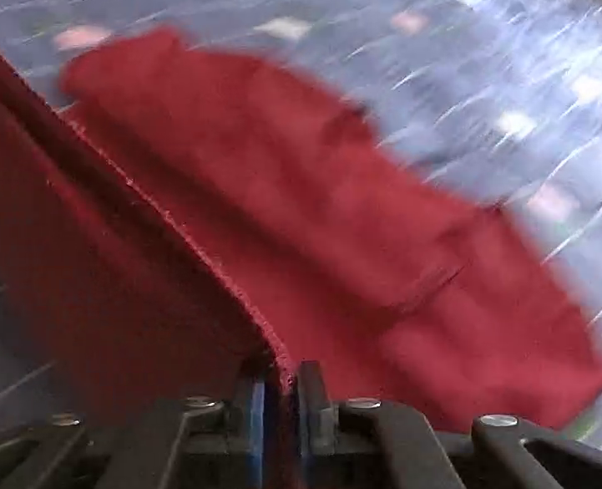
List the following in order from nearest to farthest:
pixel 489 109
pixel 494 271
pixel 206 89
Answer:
pixel 494 271, pixel 206 89, pixel 489 109

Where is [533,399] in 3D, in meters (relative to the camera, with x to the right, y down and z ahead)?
(0.162, 0.108, 0.405)

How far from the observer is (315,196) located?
1.647 ft

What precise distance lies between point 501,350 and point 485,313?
3.1cm

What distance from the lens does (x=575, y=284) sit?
1.699 ft

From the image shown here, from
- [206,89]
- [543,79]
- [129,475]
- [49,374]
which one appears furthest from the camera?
[543,79]

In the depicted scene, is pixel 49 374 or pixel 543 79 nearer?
pixel 49 374

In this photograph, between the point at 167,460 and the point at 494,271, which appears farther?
the point at 494,271

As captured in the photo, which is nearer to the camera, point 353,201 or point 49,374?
point 49,374

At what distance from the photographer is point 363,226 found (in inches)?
19.24

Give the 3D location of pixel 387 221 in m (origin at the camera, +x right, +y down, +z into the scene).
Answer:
(0.070, -0.019, 0.501)

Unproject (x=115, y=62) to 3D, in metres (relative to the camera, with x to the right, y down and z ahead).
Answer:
(-0.165, -0.162, 0.525)

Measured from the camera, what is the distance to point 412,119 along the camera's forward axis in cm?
65.2

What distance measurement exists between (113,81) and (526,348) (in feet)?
1.31

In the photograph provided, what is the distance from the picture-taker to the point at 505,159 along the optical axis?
64.2 cm

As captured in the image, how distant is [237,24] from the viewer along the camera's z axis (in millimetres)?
682

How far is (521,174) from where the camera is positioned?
62.5 centimetres

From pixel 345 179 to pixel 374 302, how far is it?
0.466ft

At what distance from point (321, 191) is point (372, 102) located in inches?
7.33

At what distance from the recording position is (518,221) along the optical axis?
1.828ft

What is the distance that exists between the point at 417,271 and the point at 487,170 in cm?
21.0

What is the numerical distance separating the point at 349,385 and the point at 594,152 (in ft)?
1.68

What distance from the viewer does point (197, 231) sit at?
0.44 metres
